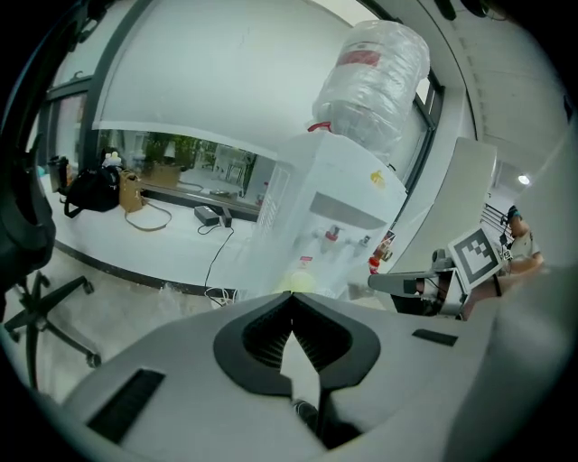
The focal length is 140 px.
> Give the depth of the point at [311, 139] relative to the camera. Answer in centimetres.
21.1 cm
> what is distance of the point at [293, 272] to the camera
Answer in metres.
0.350 m
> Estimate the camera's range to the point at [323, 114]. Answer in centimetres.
27.4 cm
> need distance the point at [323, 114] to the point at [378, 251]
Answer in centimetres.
121.9 cm
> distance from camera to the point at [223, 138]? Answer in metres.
0.624 m
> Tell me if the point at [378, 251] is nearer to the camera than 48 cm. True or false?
false
